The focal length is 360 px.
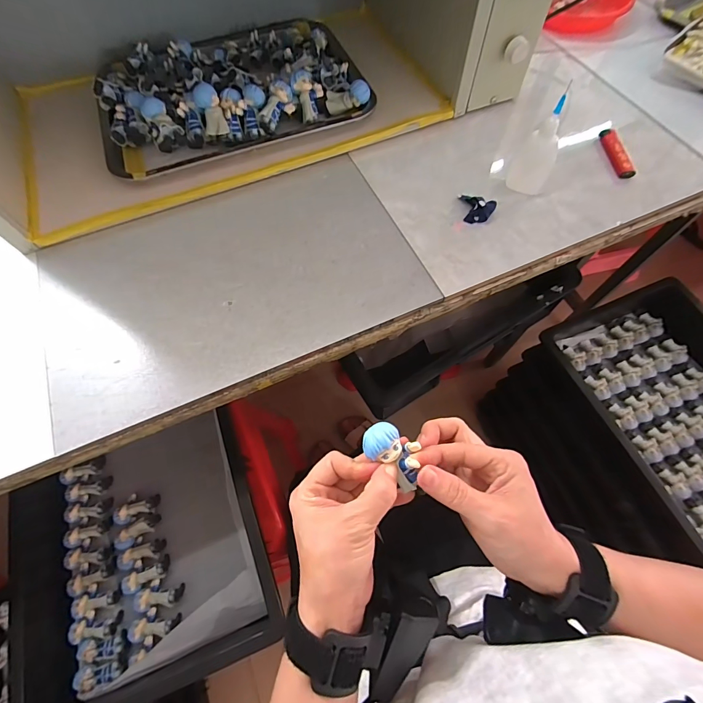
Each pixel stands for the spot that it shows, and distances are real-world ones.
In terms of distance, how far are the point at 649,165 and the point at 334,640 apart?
23.81 inches

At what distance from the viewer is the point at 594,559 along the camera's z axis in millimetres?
247

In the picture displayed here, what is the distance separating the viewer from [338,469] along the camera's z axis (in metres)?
0.262

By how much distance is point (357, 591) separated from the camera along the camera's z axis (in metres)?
0.233

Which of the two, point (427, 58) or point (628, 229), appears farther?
point (427, 58)

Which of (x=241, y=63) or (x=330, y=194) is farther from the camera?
(x=241, y=63)

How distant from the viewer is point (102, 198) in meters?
0.432

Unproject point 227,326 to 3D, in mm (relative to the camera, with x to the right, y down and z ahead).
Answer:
(-129, -26, 380)

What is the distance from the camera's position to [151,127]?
1.492ft

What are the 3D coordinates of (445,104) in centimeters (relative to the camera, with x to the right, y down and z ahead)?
(12.9, -33.9, 50.0)

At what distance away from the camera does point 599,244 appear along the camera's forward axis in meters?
0.425

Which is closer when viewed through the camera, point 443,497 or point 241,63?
point 443,497

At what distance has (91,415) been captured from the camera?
0.341 meters

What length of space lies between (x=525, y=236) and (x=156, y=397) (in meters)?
0.427

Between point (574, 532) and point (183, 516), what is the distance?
1.759 feet

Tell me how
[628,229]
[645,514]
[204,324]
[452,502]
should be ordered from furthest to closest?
1. [645,514]
2. [628,229]
3. [204,324]
4. [452,502]

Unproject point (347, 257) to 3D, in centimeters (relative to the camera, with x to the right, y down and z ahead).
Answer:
(-0.5, -10.6, 41.3)

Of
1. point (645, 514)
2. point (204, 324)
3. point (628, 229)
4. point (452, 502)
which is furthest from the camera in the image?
point (645, 514)

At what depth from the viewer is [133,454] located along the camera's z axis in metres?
0.597

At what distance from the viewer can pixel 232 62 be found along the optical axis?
0.520 meters

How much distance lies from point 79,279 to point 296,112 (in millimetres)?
333

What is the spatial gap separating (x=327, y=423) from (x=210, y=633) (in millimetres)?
689

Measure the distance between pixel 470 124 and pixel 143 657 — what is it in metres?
0.840
